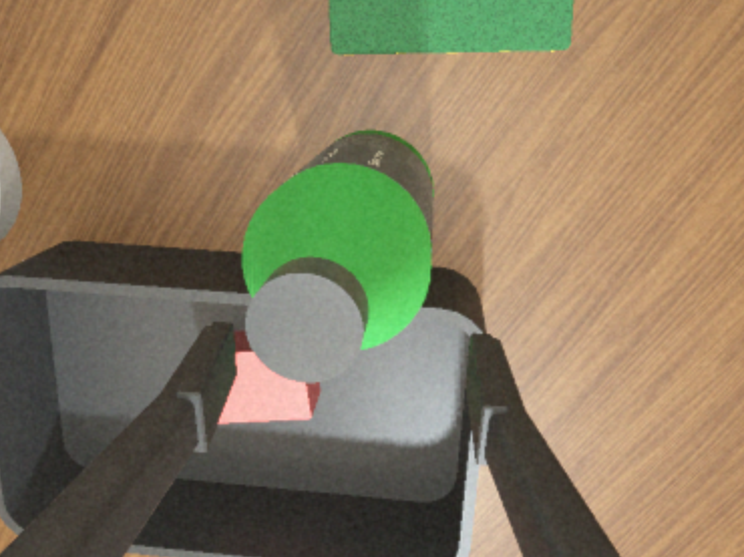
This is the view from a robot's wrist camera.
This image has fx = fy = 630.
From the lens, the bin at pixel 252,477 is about 14 inches away.
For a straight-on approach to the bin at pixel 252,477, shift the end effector 3 inches to the left and 7 inches down.
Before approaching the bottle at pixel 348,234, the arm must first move 0 inches to the left and 1 inch up.
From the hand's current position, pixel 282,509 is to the left.
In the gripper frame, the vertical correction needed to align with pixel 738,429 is 5 inches down.
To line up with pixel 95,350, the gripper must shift left.
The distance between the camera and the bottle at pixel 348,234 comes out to 7 inches.
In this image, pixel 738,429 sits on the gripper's right.
